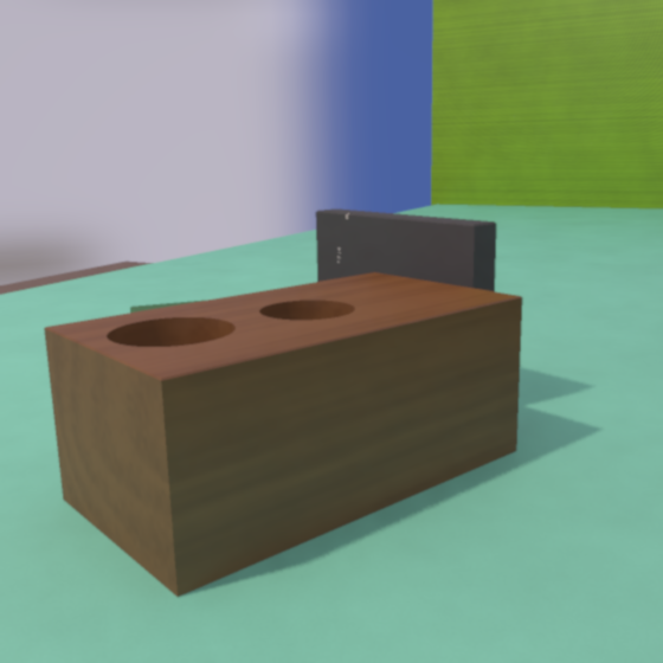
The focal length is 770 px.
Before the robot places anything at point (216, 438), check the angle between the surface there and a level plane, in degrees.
90°
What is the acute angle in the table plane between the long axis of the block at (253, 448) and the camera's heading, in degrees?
50°
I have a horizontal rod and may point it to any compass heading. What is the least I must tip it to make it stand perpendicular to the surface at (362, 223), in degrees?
0°
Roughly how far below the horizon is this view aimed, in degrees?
14°
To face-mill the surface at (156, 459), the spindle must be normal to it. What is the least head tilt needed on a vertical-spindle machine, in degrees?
90°
